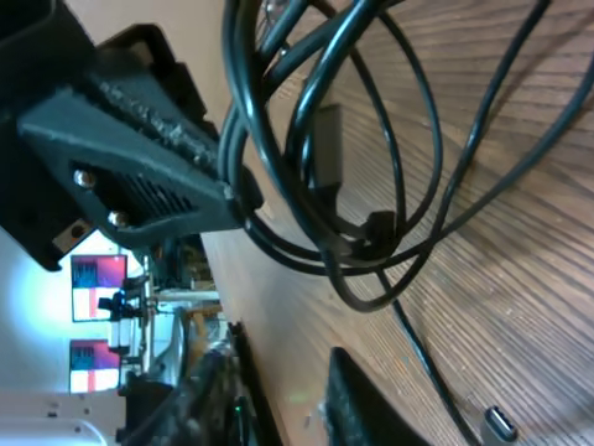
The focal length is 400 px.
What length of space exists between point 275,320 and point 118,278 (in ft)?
8.804

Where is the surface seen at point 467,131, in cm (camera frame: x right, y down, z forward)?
(8.8, -4.7, 21.0)

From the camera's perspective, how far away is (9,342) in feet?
9.538

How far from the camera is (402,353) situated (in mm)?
250

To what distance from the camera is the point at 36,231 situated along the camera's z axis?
15.6cm

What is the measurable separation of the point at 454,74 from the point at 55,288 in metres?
3.362

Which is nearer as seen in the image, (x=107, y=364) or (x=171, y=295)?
(x=171, y=295)

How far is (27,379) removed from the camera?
116.96 inches

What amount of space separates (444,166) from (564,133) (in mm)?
67

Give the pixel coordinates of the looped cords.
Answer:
[390,236]

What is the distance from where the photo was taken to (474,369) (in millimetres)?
199

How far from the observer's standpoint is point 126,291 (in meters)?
2.555

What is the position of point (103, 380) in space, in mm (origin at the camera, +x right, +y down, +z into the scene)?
(-1461, 1189, 2972)

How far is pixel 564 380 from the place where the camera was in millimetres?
159

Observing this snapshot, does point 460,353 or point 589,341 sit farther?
point 460,353

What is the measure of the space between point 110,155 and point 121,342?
8.995ft

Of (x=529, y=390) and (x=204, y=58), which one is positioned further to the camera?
(x=204, y=58)

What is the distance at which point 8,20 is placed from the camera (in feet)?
0.405
